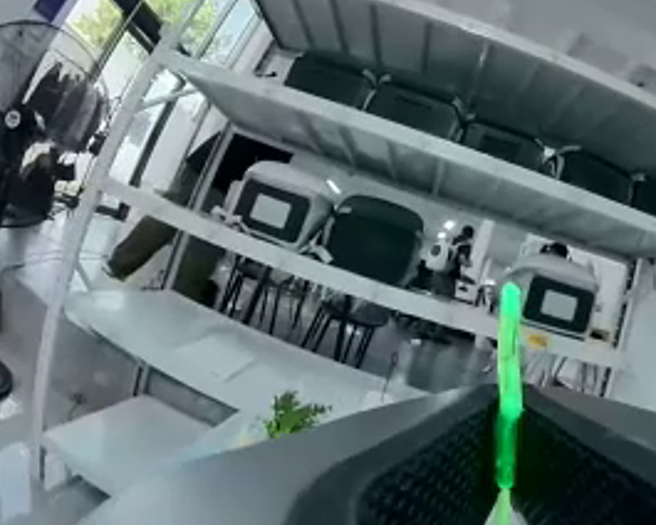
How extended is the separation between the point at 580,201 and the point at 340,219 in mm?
727

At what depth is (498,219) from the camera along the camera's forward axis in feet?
4.851

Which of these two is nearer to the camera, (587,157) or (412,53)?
(587,157)

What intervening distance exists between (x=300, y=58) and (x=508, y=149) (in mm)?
762

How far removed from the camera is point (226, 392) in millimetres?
1062

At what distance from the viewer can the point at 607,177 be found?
933mm

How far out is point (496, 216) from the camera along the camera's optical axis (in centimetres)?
148.0

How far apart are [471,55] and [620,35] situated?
3.586 feet

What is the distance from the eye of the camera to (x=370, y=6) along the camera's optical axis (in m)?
1.126

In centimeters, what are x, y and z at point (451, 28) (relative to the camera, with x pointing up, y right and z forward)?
(73.4, 33.4, 98.9)

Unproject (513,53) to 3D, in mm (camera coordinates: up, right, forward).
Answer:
(687, 556, 986)

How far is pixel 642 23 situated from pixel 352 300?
2433 mm

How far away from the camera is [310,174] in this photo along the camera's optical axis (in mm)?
1226

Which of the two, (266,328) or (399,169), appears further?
(266,328)

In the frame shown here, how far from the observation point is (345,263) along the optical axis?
1.186 metres

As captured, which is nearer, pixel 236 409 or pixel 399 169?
pixel 236 409

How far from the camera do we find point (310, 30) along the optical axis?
1464 mm
